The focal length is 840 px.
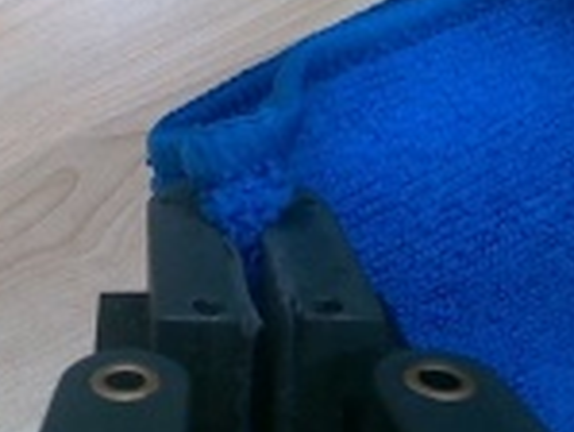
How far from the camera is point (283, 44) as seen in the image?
252mm

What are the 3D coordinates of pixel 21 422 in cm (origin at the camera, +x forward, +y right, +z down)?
(17.8, -5.9, 4.6)

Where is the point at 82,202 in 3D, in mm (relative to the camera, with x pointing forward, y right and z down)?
(210, -53, -3)

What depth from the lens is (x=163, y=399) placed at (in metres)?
0.068

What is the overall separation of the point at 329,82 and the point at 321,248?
0.077 feet

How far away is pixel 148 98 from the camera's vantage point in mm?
232

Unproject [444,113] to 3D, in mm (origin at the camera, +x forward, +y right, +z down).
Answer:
(107, 19, -13)

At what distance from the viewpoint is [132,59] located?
0.239 meters

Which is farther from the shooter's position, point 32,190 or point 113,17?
point 113,17

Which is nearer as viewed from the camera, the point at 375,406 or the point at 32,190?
the point at 375,406

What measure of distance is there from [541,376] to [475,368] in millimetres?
56

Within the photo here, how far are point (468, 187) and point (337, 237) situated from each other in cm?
2.4

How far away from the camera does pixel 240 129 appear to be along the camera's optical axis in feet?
0.302

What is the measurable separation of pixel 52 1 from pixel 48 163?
0.198ft

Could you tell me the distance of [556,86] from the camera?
0.378 ft

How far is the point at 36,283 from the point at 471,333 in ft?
0.382

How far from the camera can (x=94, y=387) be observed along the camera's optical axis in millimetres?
69

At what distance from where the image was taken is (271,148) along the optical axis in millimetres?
94

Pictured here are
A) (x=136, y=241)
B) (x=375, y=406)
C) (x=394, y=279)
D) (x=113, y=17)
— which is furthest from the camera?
(x=113, y=17)

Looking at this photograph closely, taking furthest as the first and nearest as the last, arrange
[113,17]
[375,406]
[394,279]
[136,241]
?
[113,17]
[136,241]
[394,279]
[375,406]

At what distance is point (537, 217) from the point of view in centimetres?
11.4

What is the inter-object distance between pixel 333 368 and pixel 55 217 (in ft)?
0.473
